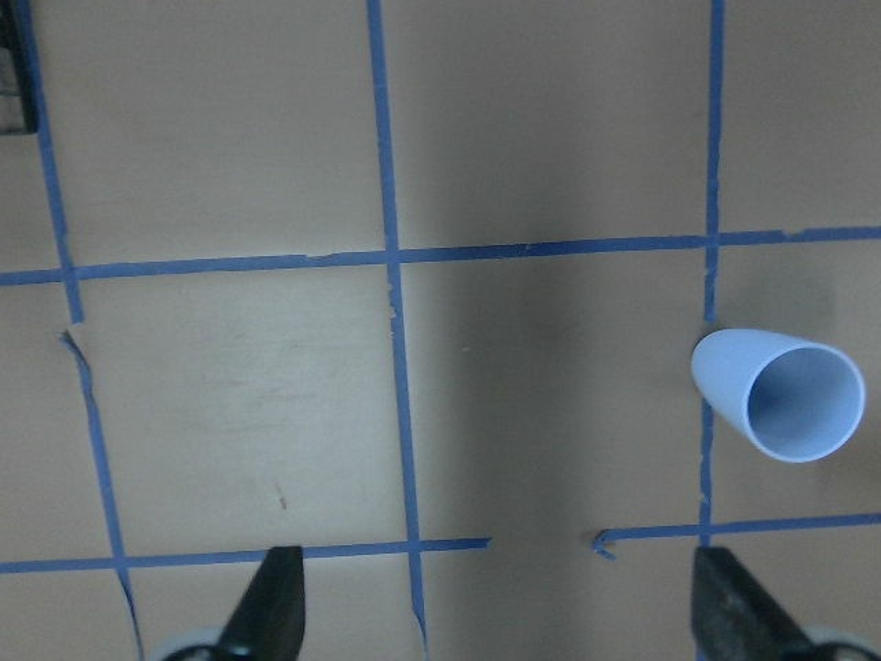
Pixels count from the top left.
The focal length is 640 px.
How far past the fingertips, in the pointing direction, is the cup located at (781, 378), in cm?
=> Approximately 31.2 cm.
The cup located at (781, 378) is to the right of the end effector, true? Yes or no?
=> yes
